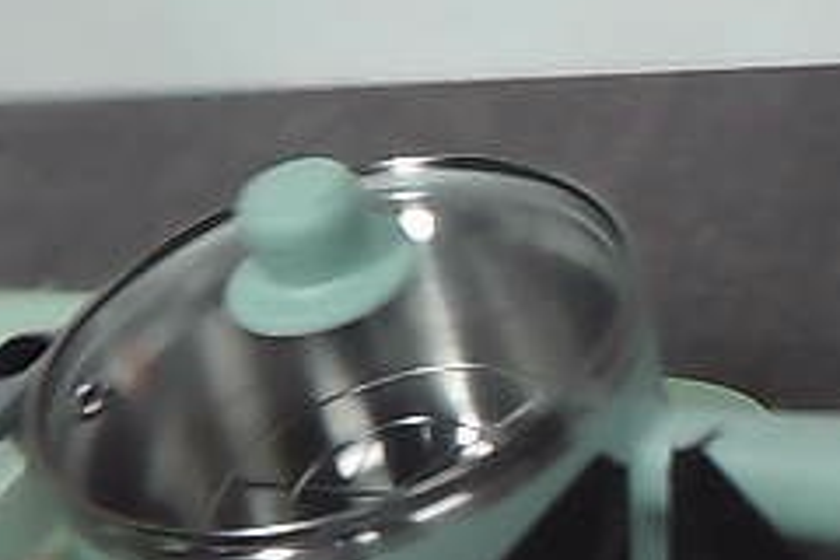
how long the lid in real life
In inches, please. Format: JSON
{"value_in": 6.0}
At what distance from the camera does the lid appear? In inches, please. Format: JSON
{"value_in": 18.1}
